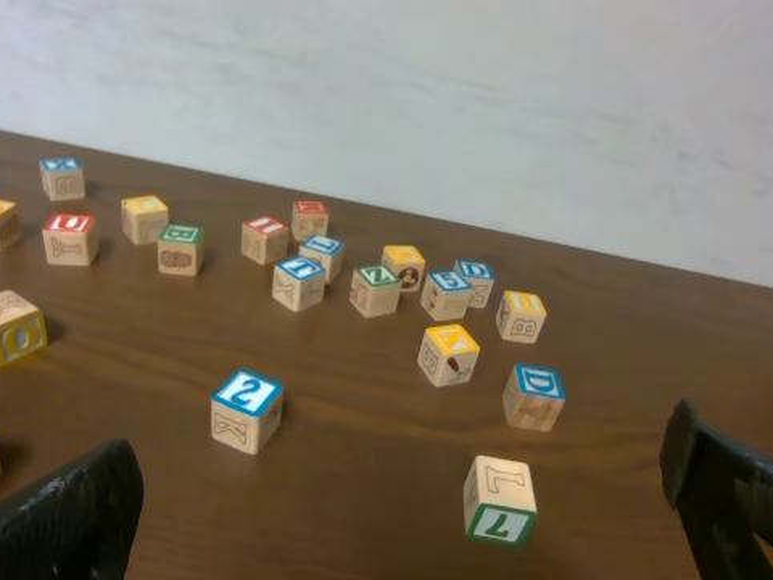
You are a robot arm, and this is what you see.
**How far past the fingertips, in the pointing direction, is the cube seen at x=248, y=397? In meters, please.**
0.164

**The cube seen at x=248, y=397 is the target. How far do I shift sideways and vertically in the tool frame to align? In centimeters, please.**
8.0 left, then 10.3 down

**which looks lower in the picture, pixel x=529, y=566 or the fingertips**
pixel x=529, y=566

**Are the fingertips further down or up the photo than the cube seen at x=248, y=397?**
down

